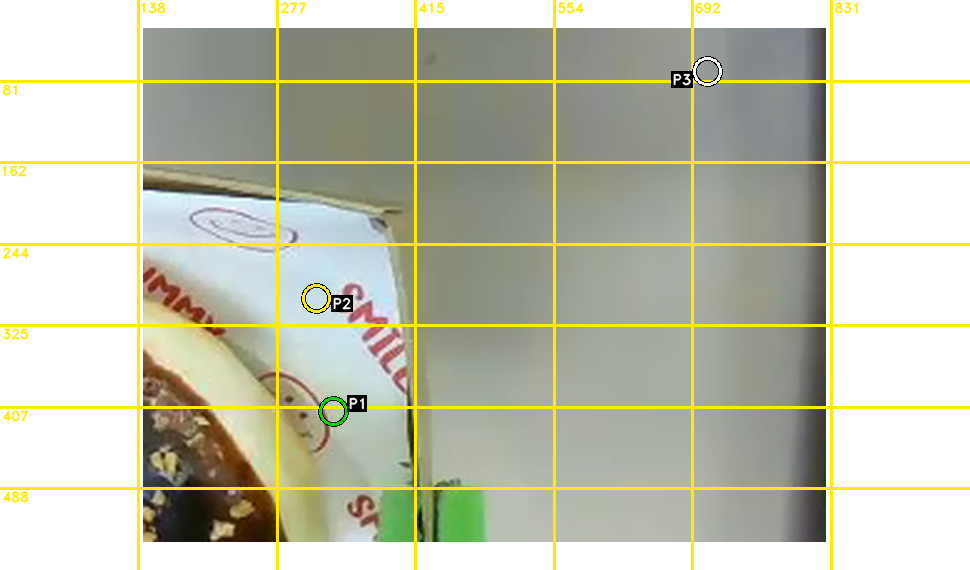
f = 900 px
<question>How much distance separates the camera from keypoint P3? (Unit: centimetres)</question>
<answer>Roughly 31.6 centimeters</answer>
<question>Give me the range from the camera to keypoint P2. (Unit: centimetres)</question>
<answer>Roughly 13.9 centimeters</answer>
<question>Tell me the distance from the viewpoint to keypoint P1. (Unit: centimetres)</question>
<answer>Roughly 14.8 centimeters</answer>
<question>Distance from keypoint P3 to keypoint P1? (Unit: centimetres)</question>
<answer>Roughly 22.1 centimeters</answer>
